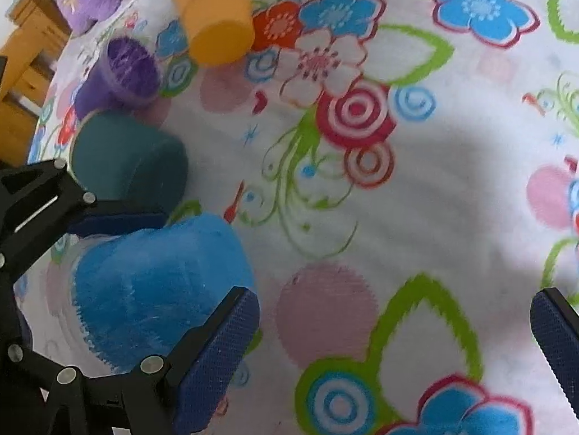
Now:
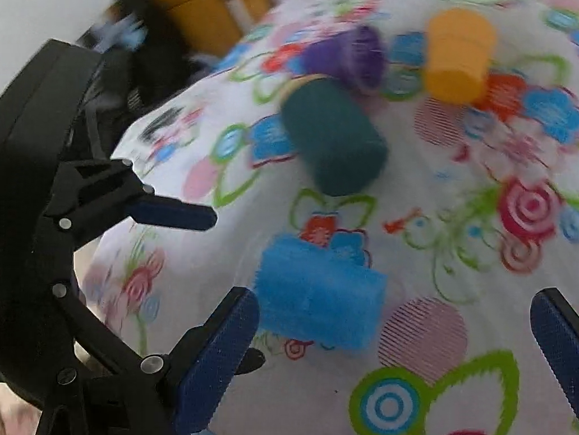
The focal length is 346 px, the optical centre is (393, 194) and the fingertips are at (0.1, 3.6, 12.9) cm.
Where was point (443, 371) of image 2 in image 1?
[366, 337]
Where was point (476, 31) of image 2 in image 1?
out of view
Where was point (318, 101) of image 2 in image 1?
[96, 138]
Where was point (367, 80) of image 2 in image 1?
[144, 90]
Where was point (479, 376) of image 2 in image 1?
[407, 318]
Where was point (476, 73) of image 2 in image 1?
[238, 17]
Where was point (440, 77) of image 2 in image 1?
[200, 41]
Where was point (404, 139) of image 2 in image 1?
[198, 125]
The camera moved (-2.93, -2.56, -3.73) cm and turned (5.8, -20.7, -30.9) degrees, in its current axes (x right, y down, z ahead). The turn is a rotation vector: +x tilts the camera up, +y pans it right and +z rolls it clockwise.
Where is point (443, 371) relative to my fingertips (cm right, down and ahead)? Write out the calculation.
In image 1: (366, 337)
Lens distortion: too large to triangulate
Depth by eye ≈ 19.9 cm
Right of the camera ≈ 3.2 cm
Down from the camera ≈ 11.3 cm
Offset = (right, down, depth) − fingertips = (3.2, 11.3, 19.9) − (0.1, 3.6, 12.9) = (3.1, 7.7, 7.0) cm
Between the fingers? no
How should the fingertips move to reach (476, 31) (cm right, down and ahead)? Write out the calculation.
In image 1: out of view, so can't triangulate
Depth by eye ≈ 27.8 cm
Right of the camera ≈ 7.4 cm
Down from the camera ≈ -14.5 cm
Offset = (right, down, depth) − fingertips = (7.4, -14.5, 27.8) − (0.1, 3.6, 12.9) = (7.3, -18.1, 14.9) cm
Between the fingers? no
